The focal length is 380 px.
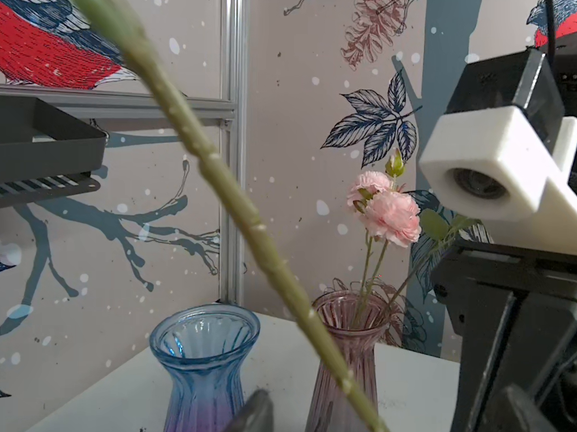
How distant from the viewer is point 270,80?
0.837m

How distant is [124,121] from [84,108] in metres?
0.109

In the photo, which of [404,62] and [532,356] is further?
[404,62]

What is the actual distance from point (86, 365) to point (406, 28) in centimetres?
75.8

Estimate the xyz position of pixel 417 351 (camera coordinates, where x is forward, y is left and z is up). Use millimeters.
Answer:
(815, -286, -277)

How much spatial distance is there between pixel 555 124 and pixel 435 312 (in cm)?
73.1

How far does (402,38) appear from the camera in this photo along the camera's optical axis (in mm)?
667

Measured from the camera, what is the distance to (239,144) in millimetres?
903

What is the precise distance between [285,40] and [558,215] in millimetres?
767

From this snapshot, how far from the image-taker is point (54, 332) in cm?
67.7

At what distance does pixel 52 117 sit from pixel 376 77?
0.494 m

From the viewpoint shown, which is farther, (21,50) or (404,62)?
(404,62)

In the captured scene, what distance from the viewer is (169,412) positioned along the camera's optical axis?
1.428ft

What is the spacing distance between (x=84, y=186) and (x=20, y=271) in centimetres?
20.7

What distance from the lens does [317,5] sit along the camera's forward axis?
0.742 m

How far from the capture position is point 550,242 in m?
0.138

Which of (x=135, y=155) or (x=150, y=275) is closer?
(x=135, y=155)

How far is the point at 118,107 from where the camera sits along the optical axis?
25.60 inches

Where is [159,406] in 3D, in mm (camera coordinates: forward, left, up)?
(660, 178, -263)

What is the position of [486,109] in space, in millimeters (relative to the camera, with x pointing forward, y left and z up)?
(104, -60, 30)

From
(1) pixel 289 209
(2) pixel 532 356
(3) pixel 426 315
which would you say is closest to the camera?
(2) pixel 532 356

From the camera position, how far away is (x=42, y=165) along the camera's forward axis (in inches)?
17.25

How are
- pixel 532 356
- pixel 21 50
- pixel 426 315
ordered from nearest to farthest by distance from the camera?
pixel 532 356 → pixel 21 50 → pixel 426 315
